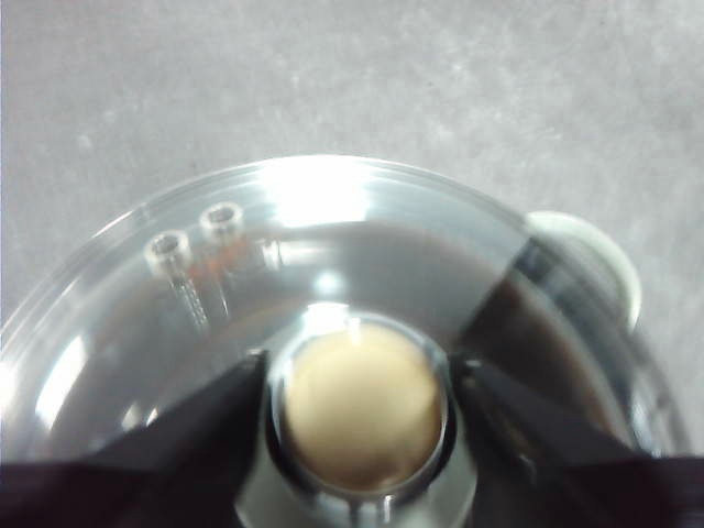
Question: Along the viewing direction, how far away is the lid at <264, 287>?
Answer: 207 millimetres.

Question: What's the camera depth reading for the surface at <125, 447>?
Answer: 83 millimetres.

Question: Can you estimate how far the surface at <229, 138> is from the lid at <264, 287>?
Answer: 242 millimetres.

